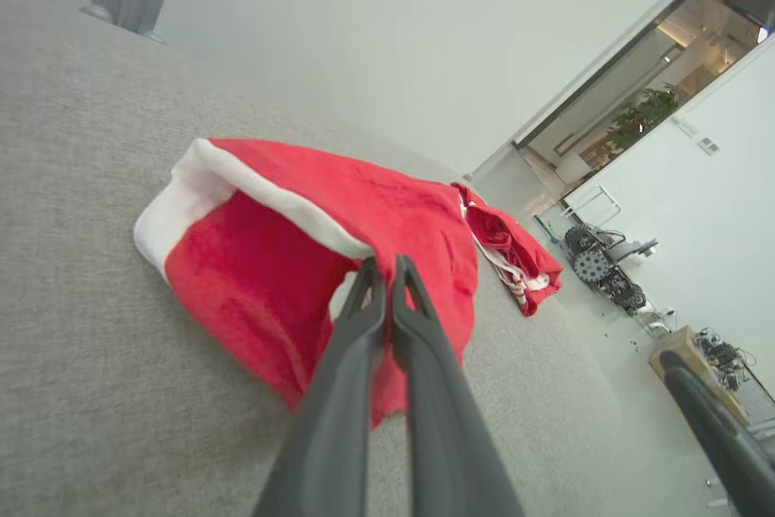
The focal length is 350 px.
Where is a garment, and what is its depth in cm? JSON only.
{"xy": [267, 220], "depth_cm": 15.0}
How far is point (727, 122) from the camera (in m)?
2.69
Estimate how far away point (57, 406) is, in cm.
10.4
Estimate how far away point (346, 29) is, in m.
0.61
